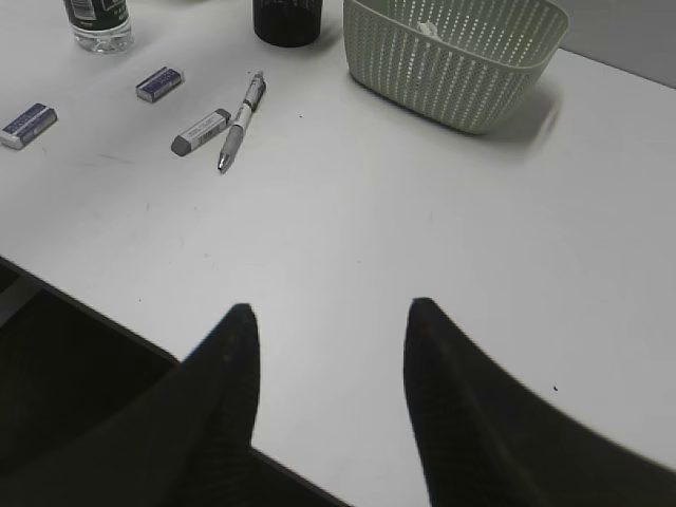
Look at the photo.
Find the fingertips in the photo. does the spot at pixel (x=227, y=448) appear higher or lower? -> Lower
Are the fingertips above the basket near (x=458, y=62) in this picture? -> No
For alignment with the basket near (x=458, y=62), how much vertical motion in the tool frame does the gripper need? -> 0.021m up
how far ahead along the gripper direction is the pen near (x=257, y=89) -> 0.439m
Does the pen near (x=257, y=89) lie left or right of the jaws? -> Left
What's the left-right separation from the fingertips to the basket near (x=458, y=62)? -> 0.116m right
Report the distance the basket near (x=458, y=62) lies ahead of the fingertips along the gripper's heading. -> 0.376m
